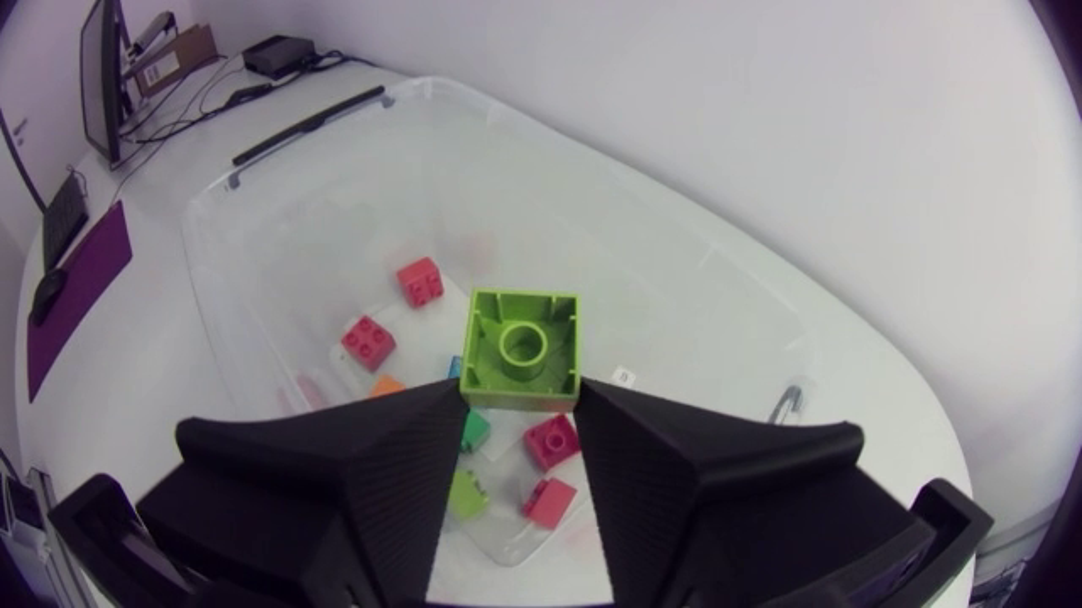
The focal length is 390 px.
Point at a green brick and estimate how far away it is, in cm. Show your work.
Pixel: (538, 343)
Endpoints: (518, 408), (524, 293)
Apparent size = sqrt((524 - 518)**2 + (408 - 293)**2) = 115 px
Physical size ~ 3.2 cm
Distance from the camera = focal length * physical size / apparent size = 390 * 3.2 / 115 = 10.9 cm
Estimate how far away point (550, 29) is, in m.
0.417
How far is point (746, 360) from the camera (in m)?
0.160
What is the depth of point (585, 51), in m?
0.414
